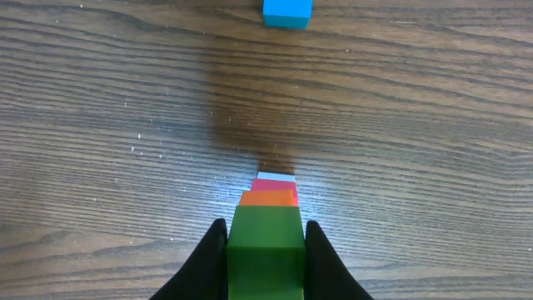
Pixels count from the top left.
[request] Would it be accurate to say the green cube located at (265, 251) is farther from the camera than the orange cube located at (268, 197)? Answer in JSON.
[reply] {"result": "no"}
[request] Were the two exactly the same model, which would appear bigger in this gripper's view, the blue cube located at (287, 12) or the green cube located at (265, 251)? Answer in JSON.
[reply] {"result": "the green cube"}
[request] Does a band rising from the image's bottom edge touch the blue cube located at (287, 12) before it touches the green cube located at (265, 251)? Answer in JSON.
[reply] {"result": "no"}
